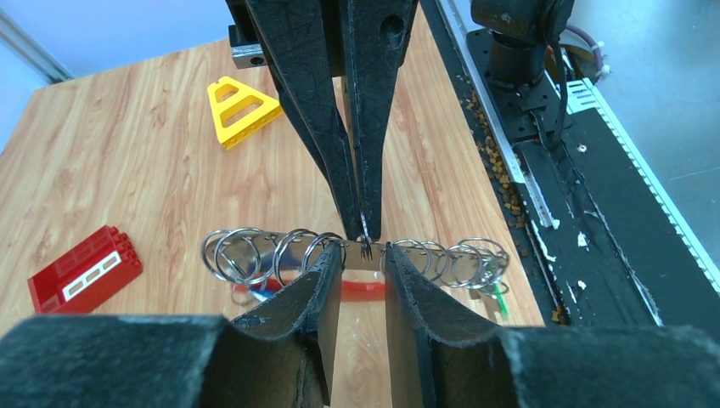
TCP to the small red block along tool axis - 13.3 centimeters
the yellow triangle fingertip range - 40.1 centimeters
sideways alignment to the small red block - 31.5 centimeters left
